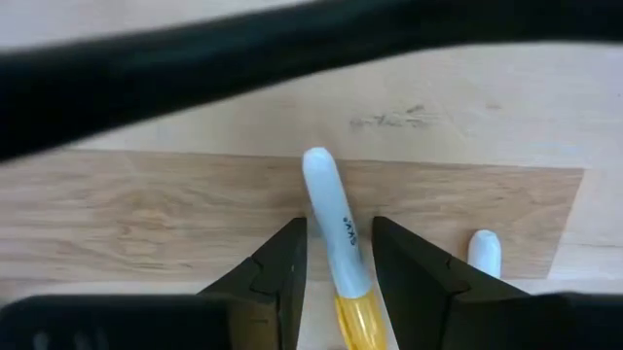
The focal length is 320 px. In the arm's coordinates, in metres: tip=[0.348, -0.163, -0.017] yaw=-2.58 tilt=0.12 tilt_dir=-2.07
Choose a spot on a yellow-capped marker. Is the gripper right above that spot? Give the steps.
Yellow-capped marker: at (335, 233)
Where the gripper would land: (342, 232)
Error right in the picture ≈ -0.004 m
Error up in the picture ≈ 0.005 m
Picture right, in the arm's axes = (cos(yaw), sin(yaw)) = (cos(-2.58), sin(-2.58)) = (-0.846, -0.533)
Picture up, in the arm's axes = (-sin(yaw), cos(yaw)) = (0.533, -0.846)
Move = error right × picture right + error up × picture up = -0.004 × (-0.846, -0.533) + 0.005 × (0.533, -0.846) = (0.006, -0.002) m
Target = tip + move = (0.348, -0.163) + (0.006, -0.002) = (0.354, -0.165) m
Distance to move = √(0.006² + (-0.002)²) = 0.006 m
Lined up (within 0.02 m)? 0.006 < 0.02, so yes
